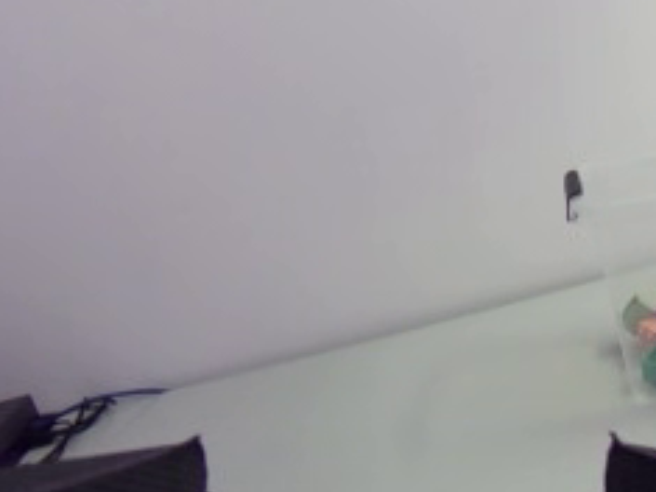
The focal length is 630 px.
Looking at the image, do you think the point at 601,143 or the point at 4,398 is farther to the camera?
the point at 4,398

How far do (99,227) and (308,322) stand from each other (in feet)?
0.986

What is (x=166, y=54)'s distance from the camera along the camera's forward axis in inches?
29.16

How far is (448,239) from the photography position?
2.551ft

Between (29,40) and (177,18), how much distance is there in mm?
208

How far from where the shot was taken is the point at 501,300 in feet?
2.602

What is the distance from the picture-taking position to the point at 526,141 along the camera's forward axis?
74.8 centimetres

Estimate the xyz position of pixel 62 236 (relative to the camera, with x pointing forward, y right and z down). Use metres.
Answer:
(0.792, -0.354, -0.017)

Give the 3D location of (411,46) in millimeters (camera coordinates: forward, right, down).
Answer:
(730, 96, -241)

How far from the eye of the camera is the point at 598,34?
715 mm

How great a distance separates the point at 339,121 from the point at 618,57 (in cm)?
36.4

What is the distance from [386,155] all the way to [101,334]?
444 millimetres

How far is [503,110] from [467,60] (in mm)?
76

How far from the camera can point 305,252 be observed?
2.581ft

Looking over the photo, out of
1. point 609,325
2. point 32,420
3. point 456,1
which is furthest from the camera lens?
point 32,420

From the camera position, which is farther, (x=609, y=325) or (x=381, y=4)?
(x=381, y=4)

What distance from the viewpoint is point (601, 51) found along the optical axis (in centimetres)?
72.0

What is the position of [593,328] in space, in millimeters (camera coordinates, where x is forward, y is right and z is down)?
(628, 281, 86)

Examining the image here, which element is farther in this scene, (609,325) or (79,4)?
(79,4)

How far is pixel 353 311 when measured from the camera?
801 mm

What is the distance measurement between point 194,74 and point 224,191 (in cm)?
15.0

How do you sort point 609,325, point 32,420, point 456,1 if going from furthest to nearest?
point 32,420 → point 456,1 → point 609,325

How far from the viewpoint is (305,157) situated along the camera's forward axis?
0.763 metres
